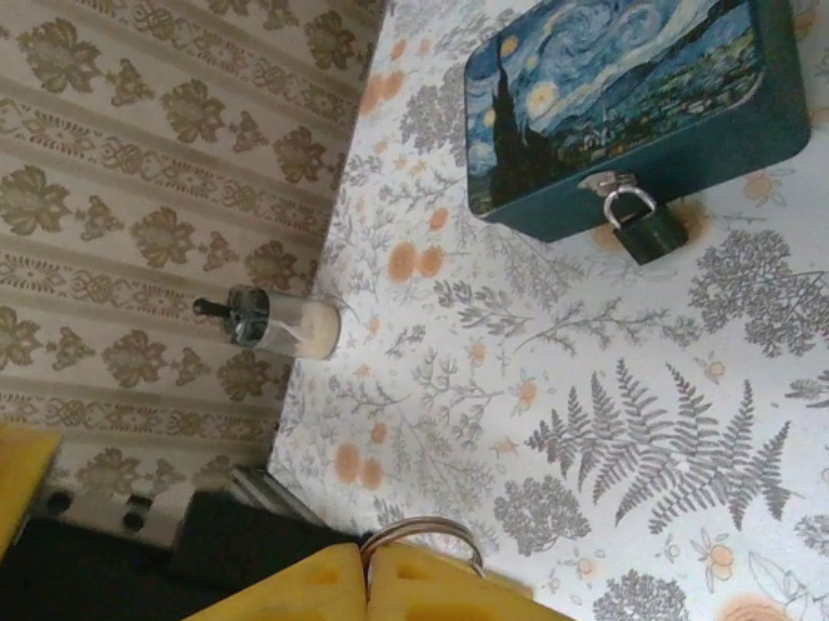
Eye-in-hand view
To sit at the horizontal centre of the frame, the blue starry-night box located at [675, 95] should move left.
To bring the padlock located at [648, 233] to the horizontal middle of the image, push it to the left.
